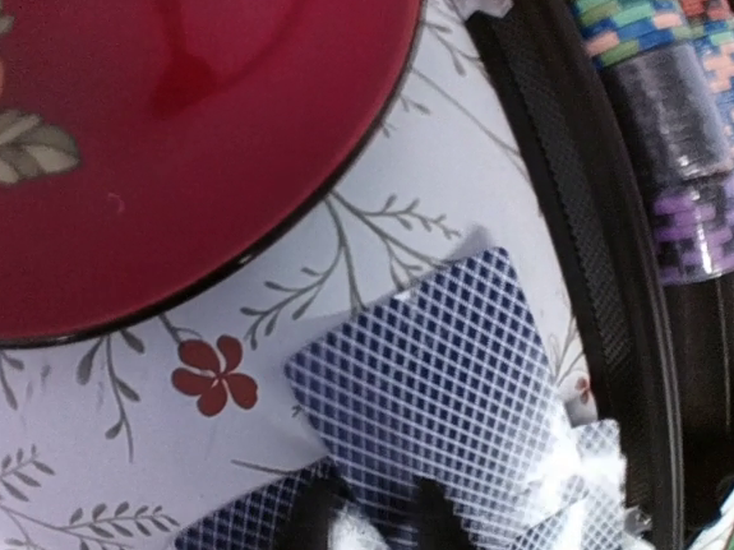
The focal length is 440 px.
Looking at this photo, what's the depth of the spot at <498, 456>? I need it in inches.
4.2 inches

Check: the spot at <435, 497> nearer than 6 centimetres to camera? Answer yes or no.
no

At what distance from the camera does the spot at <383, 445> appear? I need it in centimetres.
9.7 centimetres

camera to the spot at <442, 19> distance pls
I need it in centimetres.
10.3 centimetres

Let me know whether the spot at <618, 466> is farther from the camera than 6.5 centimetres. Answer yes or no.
yes

